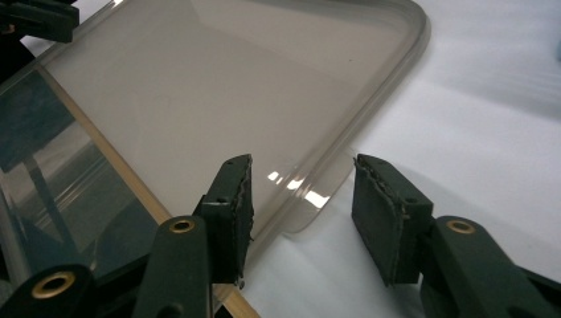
Given the point at (229, 273) and the point at (414, 70), the farther one from the lens is the point at (414, 70).
Given the point at (177, 199) and the point at (180, 96), the farther one from the lens is the point at (180, 96).
Given the point at (127, 168) and the point at (287, 163), the farther one from the lens is the point at (127, 168).
In this image, the depth of the point at (406, 60) is roughly 140 mm.
Between the point at (180, 96) and the point at (414, 70), the distance is 136 mm.
